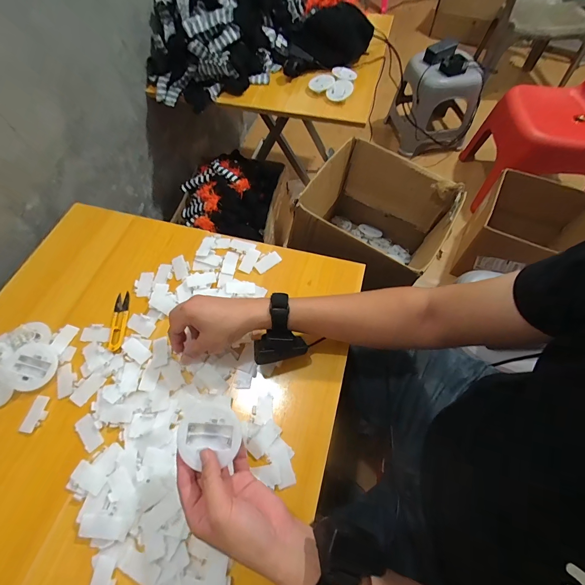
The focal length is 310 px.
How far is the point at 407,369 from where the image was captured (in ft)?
1.63

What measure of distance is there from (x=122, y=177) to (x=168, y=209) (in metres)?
0.25

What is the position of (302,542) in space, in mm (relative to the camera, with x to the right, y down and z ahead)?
(10, 237, 298)

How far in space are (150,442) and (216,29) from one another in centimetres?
90.3

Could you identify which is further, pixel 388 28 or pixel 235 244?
pixel 388 28

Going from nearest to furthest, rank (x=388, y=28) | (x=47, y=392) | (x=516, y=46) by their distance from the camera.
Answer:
(x=47, y=392)
(x=388, y=28)
(x=516, y=46)

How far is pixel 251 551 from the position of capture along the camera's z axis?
0.908 ft

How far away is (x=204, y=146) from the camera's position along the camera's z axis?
1.10 metres

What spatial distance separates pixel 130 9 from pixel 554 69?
7.461 feet

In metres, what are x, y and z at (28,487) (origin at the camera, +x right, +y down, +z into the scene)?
(-0.333, 0.246, 0.397)

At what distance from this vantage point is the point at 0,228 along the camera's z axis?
56.1 cm

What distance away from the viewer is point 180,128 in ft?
3.36

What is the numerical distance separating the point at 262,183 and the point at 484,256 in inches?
27.95

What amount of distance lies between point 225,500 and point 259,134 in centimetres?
139.1

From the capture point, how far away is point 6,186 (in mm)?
565

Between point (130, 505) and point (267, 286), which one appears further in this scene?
point (267, 286)

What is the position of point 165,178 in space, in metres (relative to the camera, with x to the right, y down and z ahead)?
(-0.432, -0.385, 1.066)

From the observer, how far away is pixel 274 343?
1.356 ft

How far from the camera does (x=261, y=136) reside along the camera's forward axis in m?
1.37

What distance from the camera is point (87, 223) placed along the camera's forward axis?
61.2 centimetres

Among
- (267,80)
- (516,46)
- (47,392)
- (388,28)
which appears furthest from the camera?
(516,46)

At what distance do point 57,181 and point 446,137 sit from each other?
1410 millimetres

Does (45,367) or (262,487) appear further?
(45,367)
